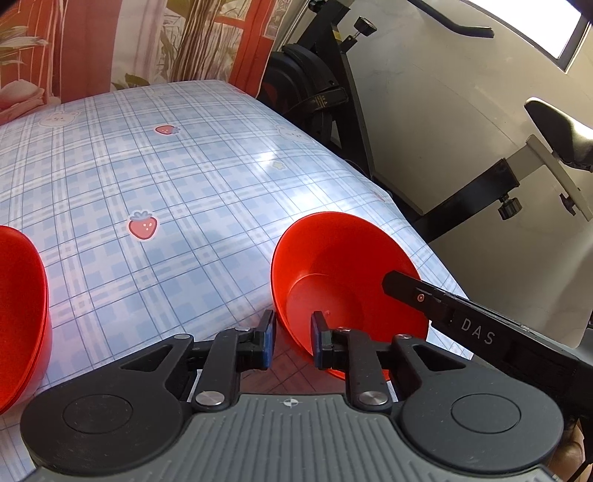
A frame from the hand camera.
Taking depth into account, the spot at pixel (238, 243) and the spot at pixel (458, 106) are 28 inches apart.
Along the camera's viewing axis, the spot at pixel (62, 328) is 5 inches out.
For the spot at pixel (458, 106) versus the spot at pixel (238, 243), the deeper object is the spot at pixel (458, 106).
